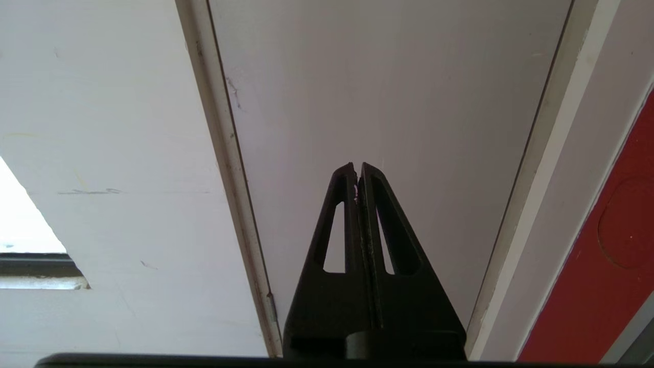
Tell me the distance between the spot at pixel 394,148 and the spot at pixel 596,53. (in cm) Roughly 31.2 cm
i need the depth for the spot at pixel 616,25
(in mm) Roughly 438 mm
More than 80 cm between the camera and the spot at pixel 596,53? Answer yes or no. No
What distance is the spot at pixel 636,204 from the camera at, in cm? Roughly 49.5 cm
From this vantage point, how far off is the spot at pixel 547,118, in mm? Roughly 547 mm
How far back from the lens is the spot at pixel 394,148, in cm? Roughly 59.5 cm
